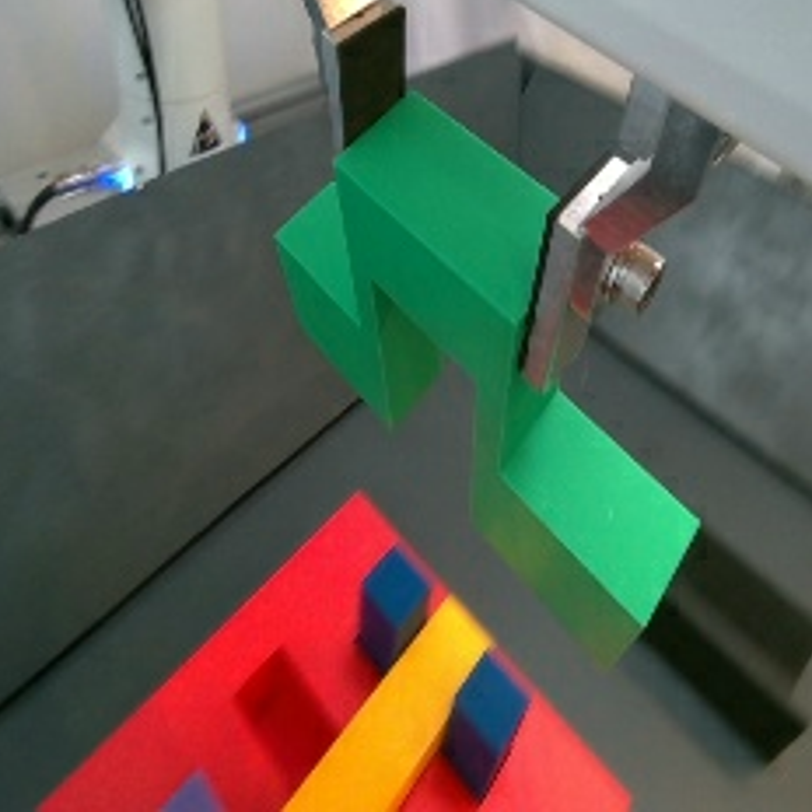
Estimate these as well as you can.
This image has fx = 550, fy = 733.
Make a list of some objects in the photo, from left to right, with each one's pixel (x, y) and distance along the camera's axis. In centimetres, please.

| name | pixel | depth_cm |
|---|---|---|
| red board | [264, 698] | 35.8 |
| yellow bar | [379, 757] | 28.5 |
| blue block | [393, 596] | 30.7 |
| blue block | [488, 712] | 27.7 |

